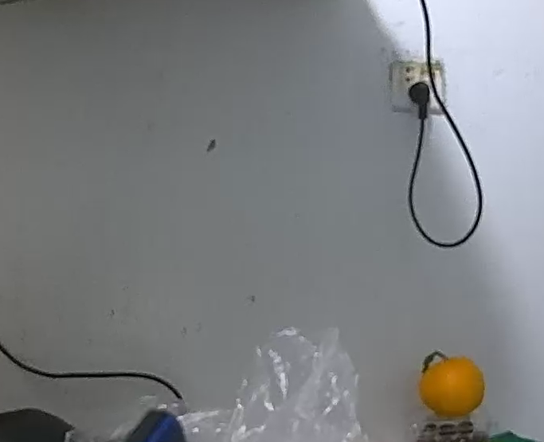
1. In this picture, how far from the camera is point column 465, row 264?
29.7in
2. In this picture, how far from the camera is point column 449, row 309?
29.5in
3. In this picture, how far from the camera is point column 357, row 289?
29.4in
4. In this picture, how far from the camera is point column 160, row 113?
29.7in
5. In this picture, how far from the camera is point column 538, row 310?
29.7in
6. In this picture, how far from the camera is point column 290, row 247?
29.5in
